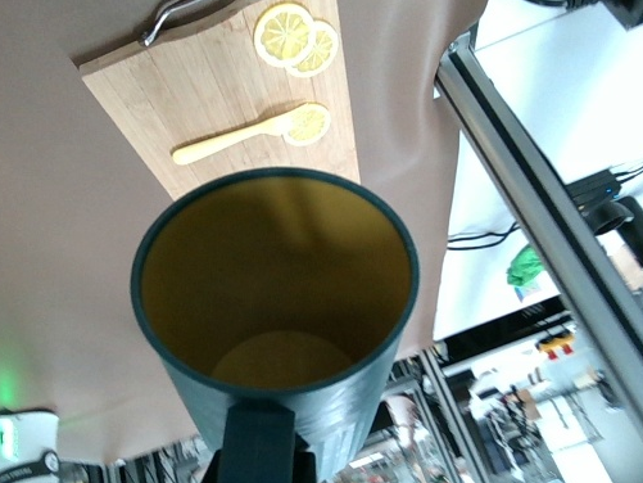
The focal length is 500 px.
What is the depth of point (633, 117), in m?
0.823
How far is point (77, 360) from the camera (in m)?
0.944
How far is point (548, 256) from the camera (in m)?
0.471
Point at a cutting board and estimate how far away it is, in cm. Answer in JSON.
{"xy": [191, 87], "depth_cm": 48.2}
